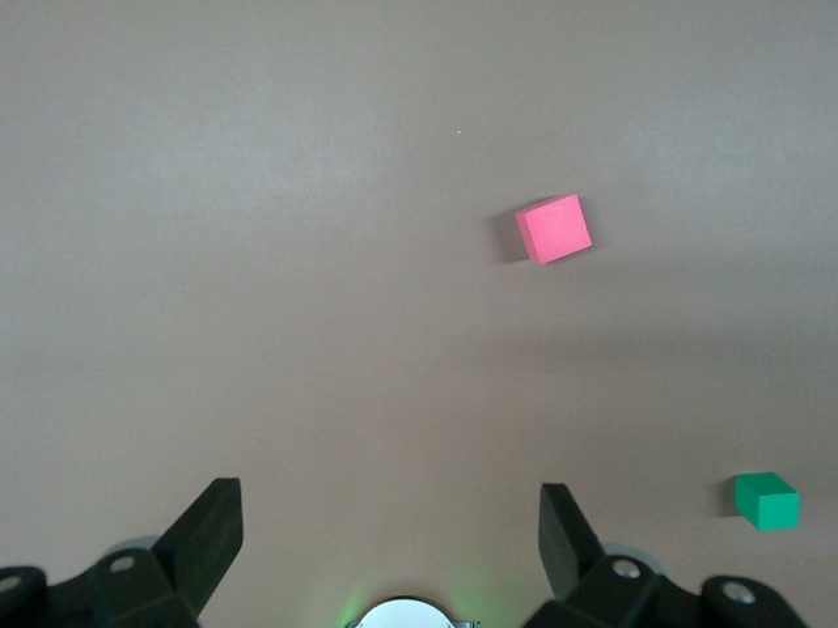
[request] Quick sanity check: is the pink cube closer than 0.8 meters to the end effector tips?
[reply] yes
